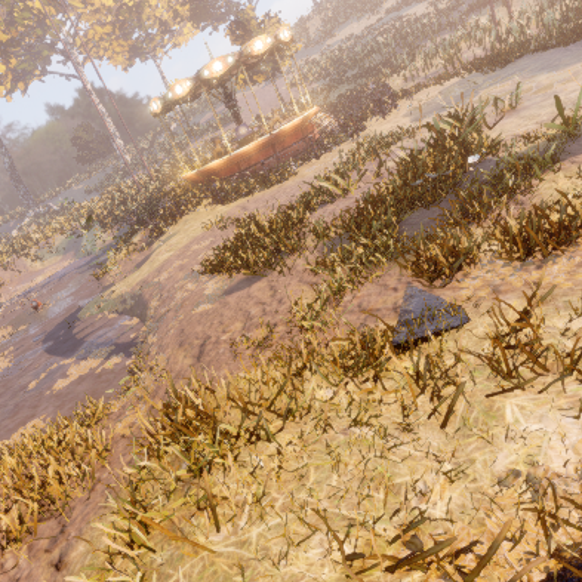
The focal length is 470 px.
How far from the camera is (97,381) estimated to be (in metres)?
9.02

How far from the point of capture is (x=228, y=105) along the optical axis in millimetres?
25454

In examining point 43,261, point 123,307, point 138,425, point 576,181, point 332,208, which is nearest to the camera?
point 138,425

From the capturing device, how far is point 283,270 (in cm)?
889

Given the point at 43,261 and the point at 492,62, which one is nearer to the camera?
the point at 492,62

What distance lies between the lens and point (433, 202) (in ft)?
28.7

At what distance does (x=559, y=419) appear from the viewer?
135 inches

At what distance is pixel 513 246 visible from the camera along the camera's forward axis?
5.87 metres

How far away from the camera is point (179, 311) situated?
30.5 feet

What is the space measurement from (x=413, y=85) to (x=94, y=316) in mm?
21065

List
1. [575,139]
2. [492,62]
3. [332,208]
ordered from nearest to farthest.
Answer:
[575,139] → [332,208] → [492,62]

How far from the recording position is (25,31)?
5484cm

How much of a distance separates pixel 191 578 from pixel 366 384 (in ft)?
8.00

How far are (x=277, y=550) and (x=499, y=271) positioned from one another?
161 inches

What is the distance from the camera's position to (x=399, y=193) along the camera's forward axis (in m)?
9.01

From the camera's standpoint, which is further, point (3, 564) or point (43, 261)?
point (43, 261)

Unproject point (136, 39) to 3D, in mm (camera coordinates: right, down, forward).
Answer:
(-18046, -28471, 55773)

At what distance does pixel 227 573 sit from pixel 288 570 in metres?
0.40

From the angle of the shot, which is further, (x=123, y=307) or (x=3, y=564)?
(x=123, y=307)

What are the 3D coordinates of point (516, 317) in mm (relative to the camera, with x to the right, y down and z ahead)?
(2045, 289, 4772)

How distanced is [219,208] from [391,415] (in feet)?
51.4

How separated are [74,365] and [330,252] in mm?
6706

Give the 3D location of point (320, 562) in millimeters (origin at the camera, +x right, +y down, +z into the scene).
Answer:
(167, 1601, 2679)
